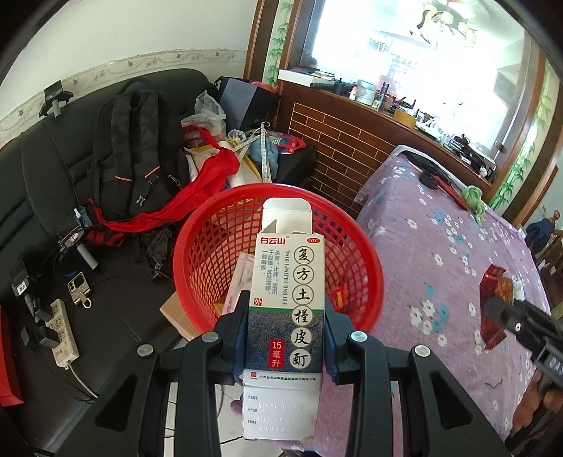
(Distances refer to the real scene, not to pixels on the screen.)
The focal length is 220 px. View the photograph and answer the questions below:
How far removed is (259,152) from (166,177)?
0.42m

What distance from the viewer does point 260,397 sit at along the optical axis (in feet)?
0.25

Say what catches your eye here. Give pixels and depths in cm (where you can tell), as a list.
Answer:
- power strip (61,329)
- backpack (137,148): 51.2 cm

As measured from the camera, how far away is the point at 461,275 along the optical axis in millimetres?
286

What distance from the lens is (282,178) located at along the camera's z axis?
2.897 feet

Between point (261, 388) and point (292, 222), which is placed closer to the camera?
point (261, 388)

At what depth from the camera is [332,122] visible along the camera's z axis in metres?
0.92

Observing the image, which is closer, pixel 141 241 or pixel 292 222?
pixel 292 222

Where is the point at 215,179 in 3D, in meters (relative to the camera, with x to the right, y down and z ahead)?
(-0.209, -0.198, 0.644)

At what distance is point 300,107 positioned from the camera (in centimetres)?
97.3

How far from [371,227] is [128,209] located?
68.0 cm

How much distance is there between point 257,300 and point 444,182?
73.6 cm

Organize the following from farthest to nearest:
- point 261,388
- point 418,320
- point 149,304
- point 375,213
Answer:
1. point 149,304
2. point 375,213
3. point 418,320
4. point 261,388

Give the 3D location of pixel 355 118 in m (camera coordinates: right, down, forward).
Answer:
(0.342, -0.567, 0.835)

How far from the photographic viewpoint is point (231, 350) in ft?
0.24

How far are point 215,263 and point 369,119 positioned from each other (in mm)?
921

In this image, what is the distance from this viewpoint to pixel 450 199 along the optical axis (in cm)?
49.5

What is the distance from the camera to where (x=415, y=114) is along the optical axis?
29.46 inches
